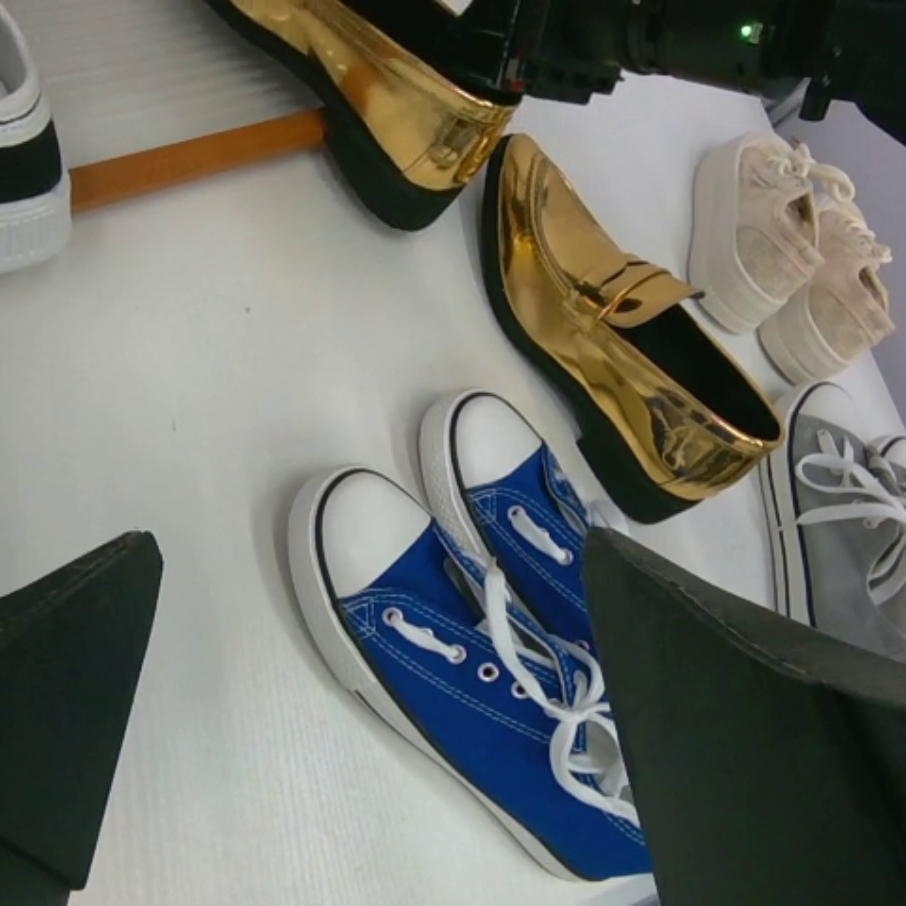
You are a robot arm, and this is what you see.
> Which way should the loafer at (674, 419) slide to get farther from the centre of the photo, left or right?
Right
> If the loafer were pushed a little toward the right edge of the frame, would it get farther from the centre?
Yes
